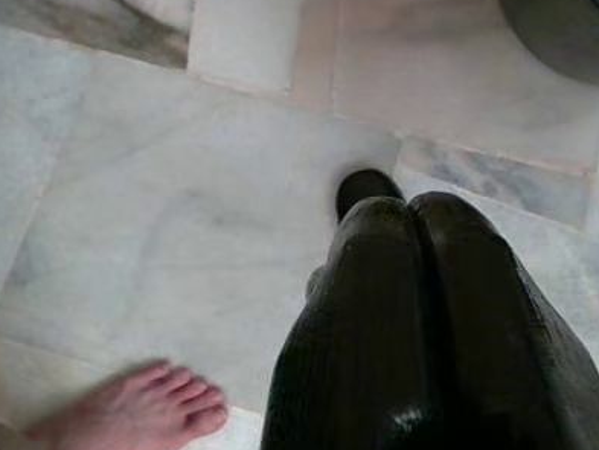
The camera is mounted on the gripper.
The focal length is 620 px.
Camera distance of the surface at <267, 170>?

Roughly 63.5 centimetres.

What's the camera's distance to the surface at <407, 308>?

Roughly 6.4 centimetres.

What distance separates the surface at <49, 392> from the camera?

Roughly 69.2 centimetres.

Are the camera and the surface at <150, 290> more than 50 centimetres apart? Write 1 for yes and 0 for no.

1

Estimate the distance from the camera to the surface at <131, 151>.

Roughly 65.7 centimetres.

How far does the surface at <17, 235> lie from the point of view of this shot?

Roughly 68.5 centimetres.

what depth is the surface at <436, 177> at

Roughly 60.8 centimetres.

